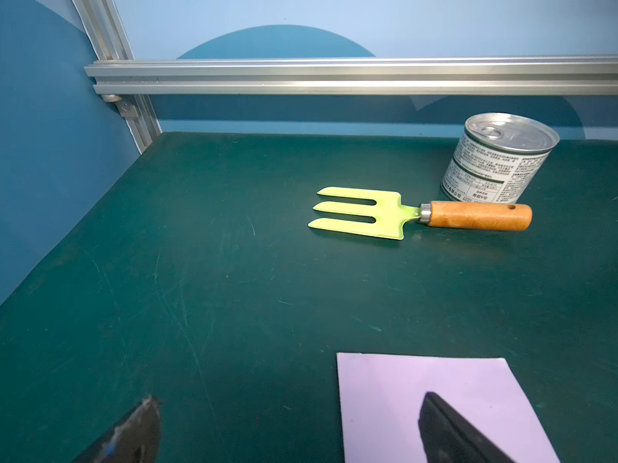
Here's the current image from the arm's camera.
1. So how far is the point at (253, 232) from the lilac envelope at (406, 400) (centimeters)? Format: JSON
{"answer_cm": 18.2}
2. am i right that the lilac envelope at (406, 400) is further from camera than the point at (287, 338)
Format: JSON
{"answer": false}
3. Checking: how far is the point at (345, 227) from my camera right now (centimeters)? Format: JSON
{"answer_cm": 26.2}
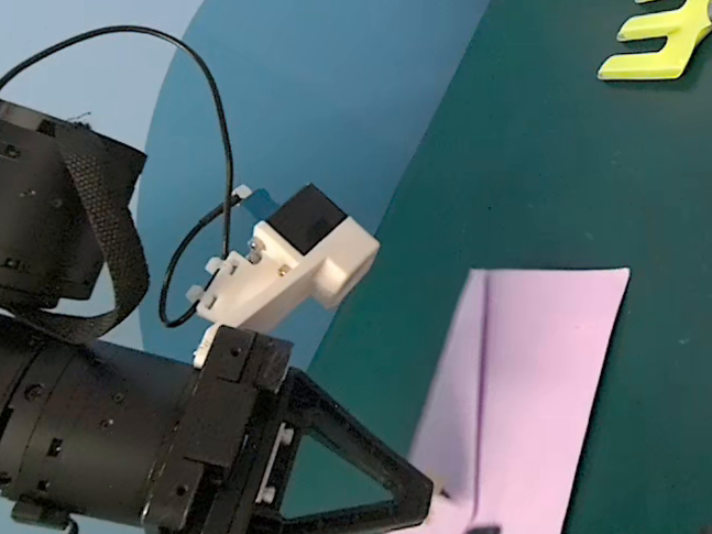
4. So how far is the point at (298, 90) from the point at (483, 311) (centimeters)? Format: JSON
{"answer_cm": 30.0}
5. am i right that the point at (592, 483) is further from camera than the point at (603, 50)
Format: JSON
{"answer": false}
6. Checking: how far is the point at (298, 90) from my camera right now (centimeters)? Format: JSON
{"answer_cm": 65.7}
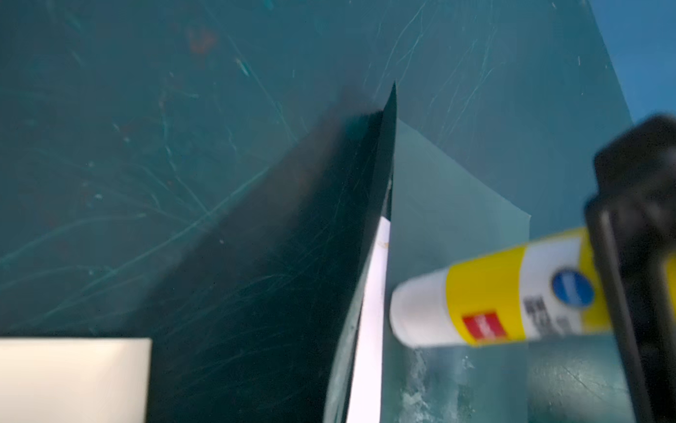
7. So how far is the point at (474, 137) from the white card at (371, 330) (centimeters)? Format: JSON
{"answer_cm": 11.4}
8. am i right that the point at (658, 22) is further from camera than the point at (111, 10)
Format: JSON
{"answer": true}
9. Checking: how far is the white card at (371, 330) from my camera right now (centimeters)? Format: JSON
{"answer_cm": 11.4}
